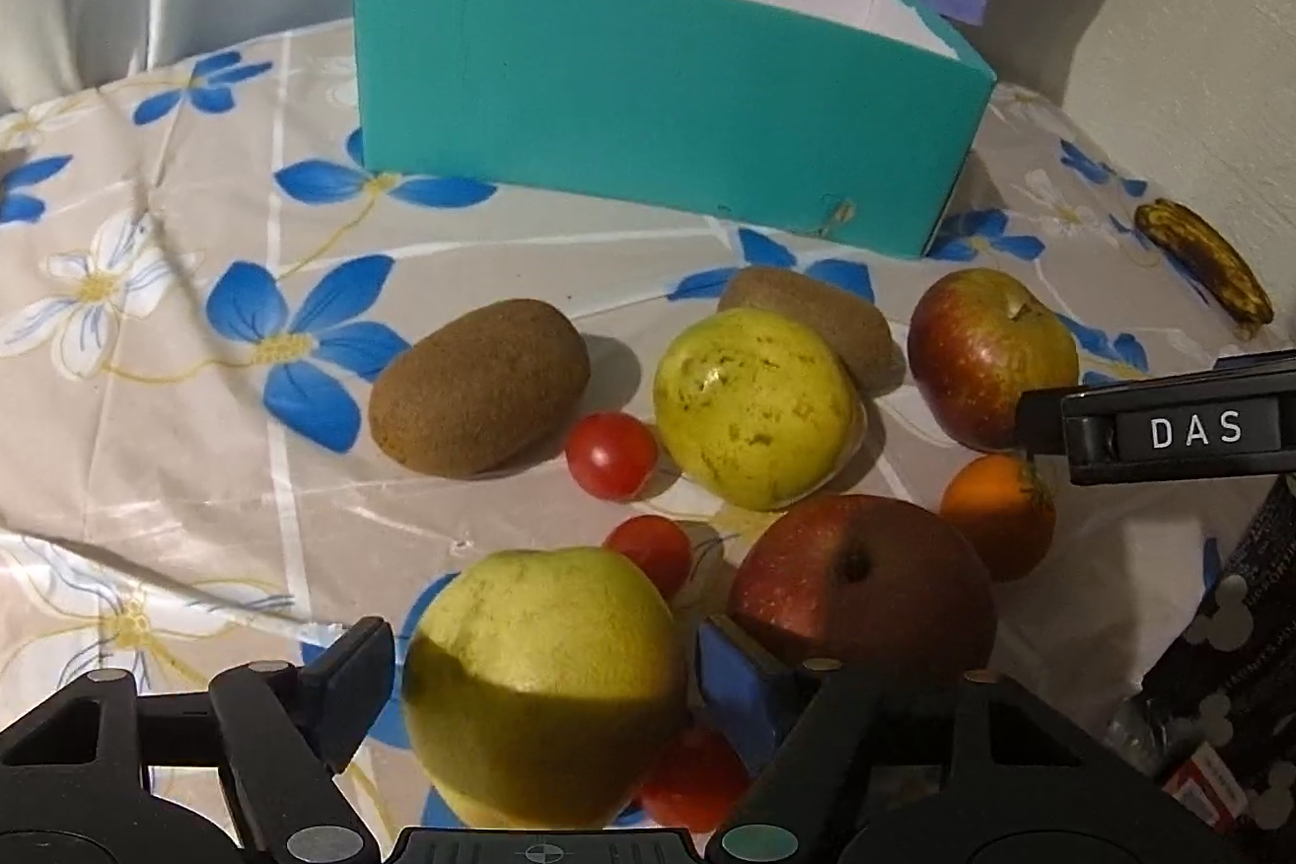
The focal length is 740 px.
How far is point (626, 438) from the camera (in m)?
0.215
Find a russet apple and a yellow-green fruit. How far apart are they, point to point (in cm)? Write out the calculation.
Russet apple: pixel (980, 341), depth ≈ 21.8 cm
Yellow-green fruit: pixel (541, 671), depth ≈ 12.3 cm
Difference across the image ≈ 16.8 cm
Depth difference = 21.8 − 12.3 = 9.5 cm
Straight-line distance = √(difference across the image² + depth difference²) = √(16.8² + 9.5²) = 19.3 cm
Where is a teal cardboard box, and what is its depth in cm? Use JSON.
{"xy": [608, 52], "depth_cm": 27.3}
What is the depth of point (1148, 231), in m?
0.405
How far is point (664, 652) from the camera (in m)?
0.129
